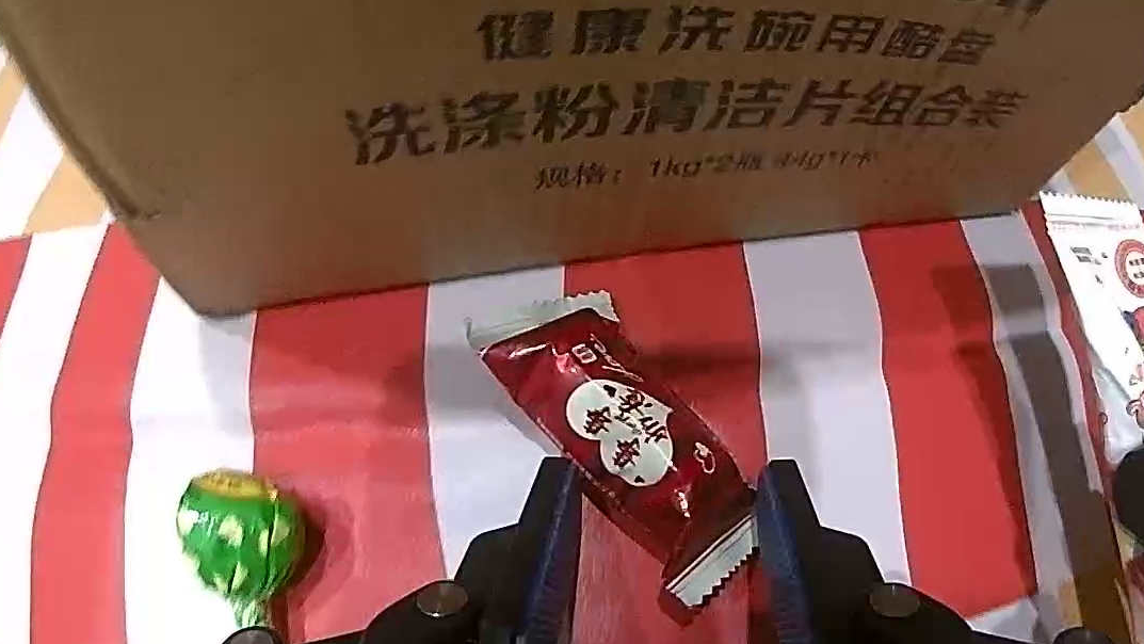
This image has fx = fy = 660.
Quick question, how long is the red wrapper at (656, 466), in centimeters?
Roughly 6.5 centimeters
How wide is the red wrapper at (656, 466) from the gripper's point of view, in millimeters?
Roughly 22 millimeters
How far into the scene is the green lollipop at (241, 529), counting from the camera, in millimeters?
Roughly 92 millimeters
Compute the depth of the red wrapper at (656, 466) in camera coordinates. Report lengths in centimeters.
Roughly 11.4 centimeters
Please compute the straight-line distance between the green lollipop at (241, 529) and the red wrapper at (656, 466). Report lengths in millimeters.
Roughly 76 millimeters
